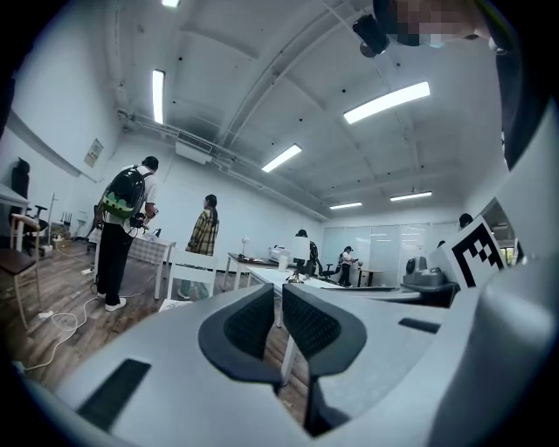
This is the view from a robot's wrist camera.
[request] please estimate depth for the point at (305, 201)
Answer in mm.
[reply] In camera coordinates, the point at (305, 201) has a depth of 5684 mm.
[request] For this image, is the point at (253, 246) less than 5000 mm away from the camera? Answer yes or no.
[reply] Yes
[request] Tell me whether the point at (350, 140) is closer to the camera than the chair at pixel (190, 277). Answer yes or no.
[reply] No
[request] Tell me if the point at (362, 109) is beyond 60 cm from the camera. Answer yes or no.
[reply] Yes
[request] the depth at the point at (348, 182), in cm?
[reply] In camera coordinates, the point at (348, 182) has a depth of 445.6 cm.
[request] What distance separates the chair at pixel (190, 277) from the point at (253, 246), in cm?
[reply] The distance from the chair at pixel (190, 277) to the point at (253, 246) is 335.6 cm.
